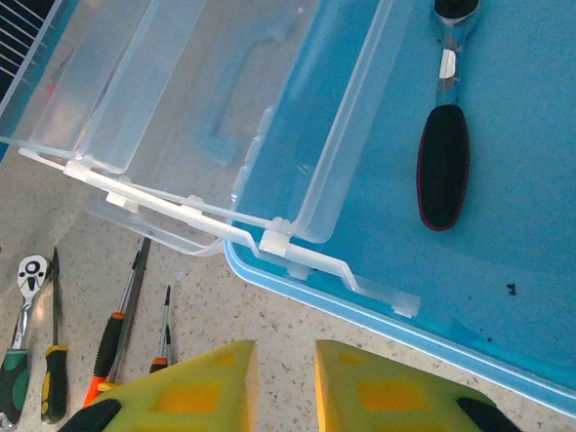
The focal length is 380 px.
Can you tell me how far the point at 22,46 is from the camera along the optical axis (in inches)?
24.36

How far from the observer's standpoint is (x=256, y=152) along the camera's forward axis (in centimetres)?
17.6

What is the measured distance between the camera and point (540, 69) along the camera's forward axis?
7.64 inches

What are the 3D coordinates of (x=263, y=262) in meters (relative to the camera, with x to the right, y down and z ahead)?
(-0.010, 0.019, 0.155)

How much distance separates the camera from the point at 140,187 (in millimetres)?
159

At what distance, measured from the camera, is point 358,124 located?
0.14m

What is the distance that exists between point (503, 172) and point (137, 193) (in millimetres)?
169

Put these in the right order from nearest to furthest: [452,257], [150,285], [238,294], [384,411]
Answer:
1. [384,411]
2. [452,257]
3. [238,294]
4. [150,285]

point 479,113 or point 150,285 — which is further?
point 150,285

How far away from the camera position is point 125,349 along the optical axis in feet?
0.93

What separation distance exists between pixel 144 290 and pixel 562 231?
0.27 m

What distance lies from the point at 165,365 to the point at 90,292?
0.13 meters

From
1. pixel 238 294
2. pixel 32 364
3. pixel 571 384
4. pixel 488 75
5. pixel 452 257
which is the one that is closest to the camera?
pixel 571 384

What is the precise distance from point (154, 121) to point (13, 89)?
154 mm

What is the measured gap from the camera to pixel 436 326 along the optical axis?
178mm

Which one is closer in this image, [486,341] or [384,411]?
[384,411]

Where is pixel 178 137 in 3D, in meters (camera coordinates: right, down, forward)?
(-0.098, -0.070, 0.338)

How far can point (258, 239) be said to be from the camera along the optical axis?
0.510 feet

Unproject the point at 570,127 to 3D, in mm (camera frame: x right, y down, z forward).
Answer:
(131, -41, 178)

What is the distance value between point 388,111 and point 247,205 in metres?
0.11

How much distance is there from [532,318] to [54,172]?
0.49 metres

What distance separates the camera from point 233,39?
344 millimetres
